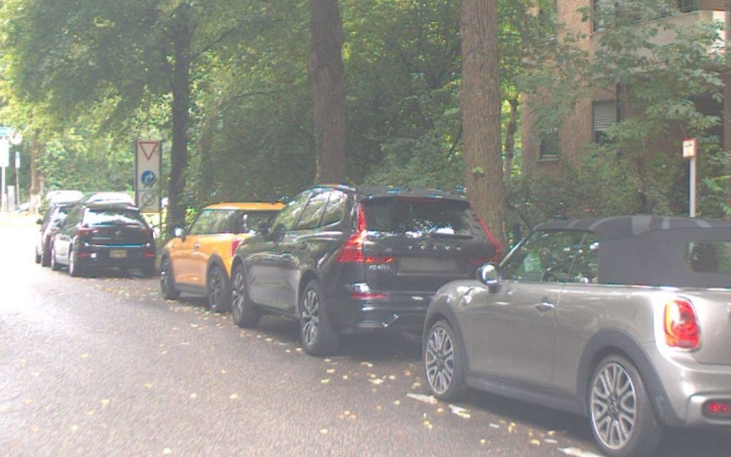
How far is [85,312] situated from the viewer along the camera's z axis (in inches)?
680

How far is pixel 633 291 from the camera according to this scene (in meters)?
8.26

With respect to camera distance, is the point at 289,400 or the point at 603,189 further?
the point at 603,189

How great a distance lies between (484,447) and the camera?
833 cm

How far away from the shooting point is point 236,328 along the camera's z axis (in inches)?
606

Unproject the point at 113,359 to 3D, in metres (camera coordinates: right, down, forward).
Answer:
(-2.33, 1.15, 12.24)

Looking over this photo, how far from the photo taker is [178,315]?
17.1 meters

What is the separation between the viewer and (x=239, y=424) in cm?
898

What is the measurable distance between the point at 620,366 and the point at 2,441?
3848 mm

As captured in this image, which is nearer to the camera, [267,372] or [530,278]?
[530,278]

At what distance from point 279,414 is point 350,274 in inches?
127

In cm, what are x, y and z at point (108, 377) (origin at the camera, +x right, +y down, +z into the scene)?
(-214, 119, 1109)

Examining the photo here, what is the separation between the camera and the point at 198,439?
8435 mm

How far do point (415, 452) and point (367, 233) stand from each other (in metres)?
4.72

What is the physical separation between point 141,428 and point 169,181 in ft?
82.1

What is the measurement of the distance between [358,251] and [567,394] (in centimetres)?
412

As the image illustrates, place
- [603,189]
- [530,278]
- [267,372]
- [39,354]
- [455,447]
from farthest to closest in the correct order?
1. [603,189]
2. [39,354]
3. [267,372]
4. [530,278]
5. [455,447]

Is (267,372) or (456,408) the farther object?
(267,372)

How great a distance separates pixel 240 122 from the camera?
28.2 metres

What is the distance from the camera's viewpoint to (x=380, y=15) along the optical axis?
1086 inches

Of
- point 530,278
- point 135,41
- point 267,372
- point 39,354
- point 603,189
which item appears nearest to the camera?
point 530,278

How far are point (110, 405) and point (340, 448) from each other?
2.24m

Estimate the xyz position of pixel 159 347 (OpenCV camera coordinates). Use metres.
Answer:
(-2.09, 1.14, 13.47)
